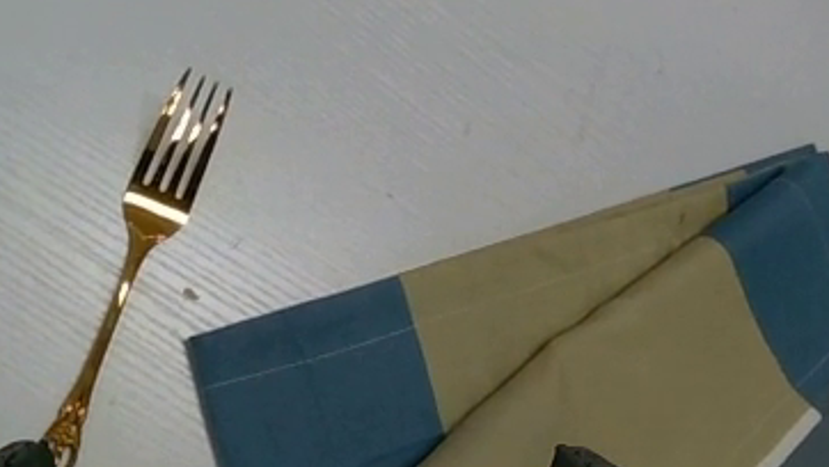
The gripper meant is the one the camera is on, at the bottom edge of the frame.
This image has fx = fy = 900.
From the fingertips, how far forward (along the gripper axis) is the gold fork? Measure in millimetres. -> about 202 millimeters
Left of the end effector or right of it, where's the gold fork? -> left
